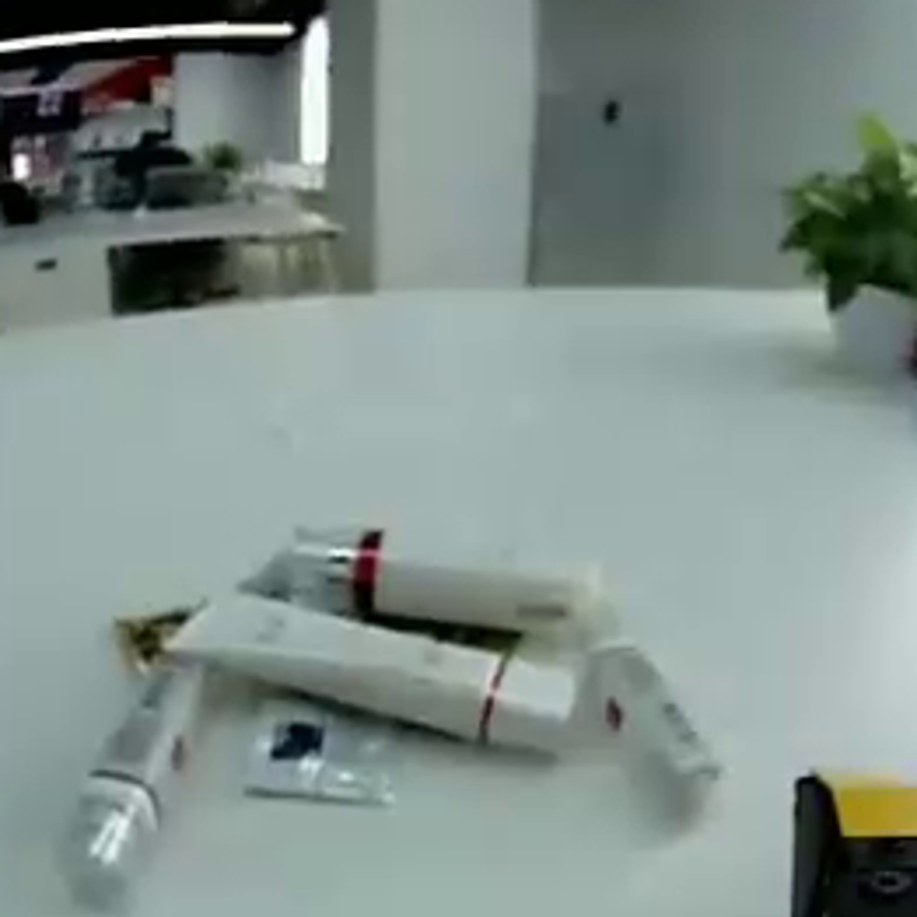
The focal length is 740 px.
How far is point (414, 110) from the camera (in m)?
2.60
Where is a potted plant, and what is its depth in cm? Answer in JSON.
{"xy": [887, 232], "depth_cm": 77.2}
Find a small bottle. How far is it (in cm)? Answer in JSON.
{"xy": [124, 792], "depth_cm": 25.2}
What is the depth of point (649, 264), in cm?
301.3
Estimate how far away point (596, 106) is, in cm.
305.3
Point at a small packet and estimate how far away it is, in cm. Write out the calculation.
Pixel: (320, 750)
Edges: (253, 743), (393, 757)
Size in pixels = sqrt((393 - 253)^2 + (757 - 743)^2) = 141 px
True size: about 6.2 cm
Distance from the camera = focal length * true size / size in pixels = 740 * 6.2 / 141 = 32.5 cm
